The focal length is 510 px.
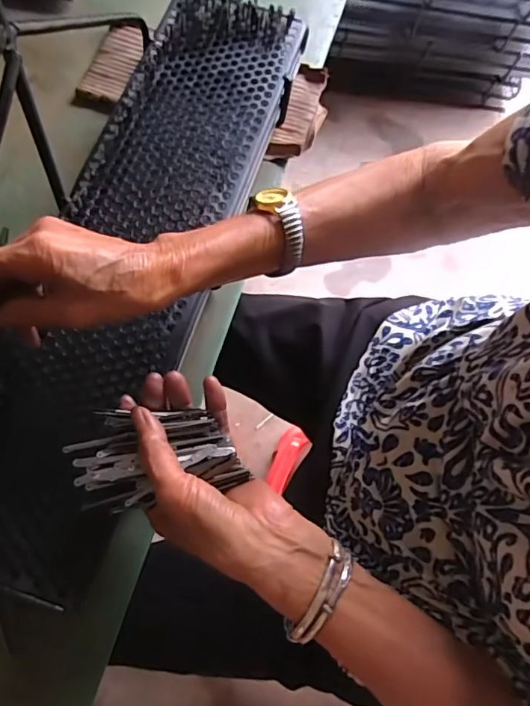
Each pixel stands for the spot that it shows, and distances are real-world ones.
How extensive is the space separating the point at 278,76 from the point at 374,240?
9.38 inches

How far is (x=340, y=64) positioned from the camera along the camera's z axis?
4.616ft

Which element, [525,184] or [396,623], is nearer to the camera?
[396,623]

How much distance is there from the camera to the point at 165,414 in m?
0.342

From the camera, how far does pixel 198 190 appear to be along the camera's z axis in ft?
1.532

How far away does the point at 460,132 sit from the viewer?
1.551m

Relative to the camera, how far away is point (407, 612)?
29.2 centimetres

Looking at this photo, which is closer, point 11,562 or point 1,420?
point 11,562

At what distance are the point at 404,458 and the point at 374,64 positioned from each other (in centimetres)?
132.0

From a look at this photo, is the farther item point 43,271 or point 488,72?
point 488,72

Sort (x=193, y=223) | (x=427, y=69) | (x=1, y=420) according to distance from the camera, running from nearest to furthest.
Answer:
(x=1, y=420), (x=193, y=223), (x=427, y=69)

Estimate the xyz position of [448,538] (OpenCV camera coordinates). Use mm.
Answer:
(121, 128, 360)

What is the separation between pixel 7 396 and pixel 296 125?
0.434 metres

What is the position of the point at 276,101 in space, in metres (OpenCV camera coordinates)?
(0.004, -0.249, 0.531)

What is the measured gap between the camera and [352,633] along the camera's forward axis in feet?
0.912

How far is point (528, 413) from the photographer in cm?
27.8

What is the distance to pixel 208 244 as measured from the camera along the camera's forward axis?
0.346 meters

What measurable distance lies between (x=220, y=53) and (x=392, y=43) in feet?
3.324

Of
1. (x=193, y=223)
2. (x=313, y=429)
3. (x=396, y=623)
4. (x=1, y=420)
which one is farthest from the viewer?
(x=313, y=429)

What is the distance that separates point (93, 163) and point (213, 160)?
0.110 meters

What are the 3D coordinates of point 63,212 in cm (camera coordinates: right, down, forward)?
(-18.4, -12.4, 44.0)

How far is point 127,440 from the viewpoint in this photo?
32.5cm

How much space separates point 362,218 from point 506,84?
136.3cm
